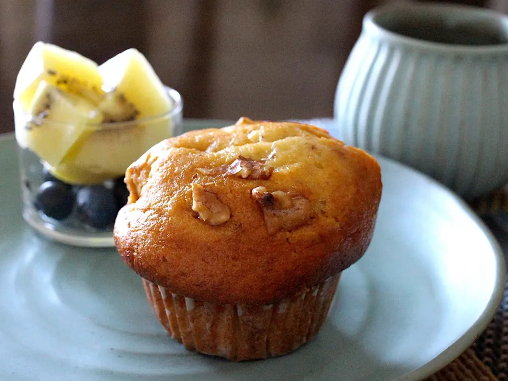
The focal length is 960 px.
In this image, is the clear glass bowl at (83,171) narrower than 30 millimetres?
No
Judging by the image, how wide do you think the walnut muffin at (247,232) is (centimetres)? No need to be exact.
Approximately 8 centimetres.
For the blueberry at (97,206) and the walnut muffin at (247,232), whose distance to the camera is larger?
Farther: the blueberry
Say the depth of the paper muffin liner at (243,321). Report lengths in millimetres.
297 millimetres.
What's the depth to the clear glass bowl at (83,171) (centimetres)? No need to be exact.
Roughly 36 centimetres from the viewpoint.
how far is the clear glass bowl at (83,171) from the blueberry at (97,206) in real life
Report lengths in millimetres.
roughly 14 millimetres
